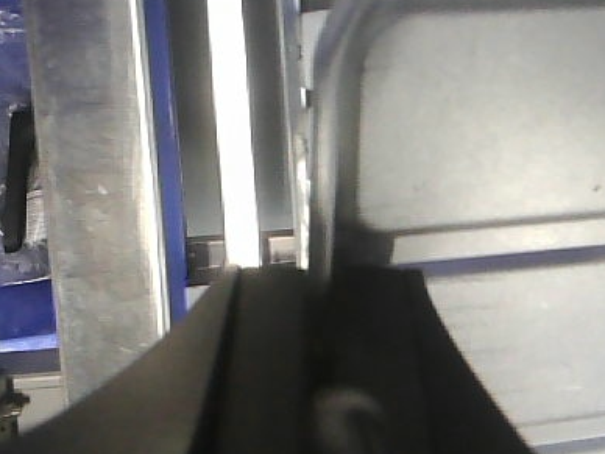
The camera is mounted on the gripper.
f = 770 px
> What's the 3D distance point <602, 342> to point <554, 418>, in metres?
About 0.018 m, straight-line.
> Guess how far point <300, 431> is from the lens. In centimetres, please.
The depth is 8.1 cm.
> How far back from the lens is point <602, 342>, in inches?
About 6.2 in from the camera.
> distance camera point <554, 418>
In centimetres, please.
It's about 16.1 cm away.
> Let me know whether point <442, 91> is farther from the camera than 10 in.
No
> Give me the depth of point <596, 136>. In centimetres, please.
Looks like 13.7 cm.
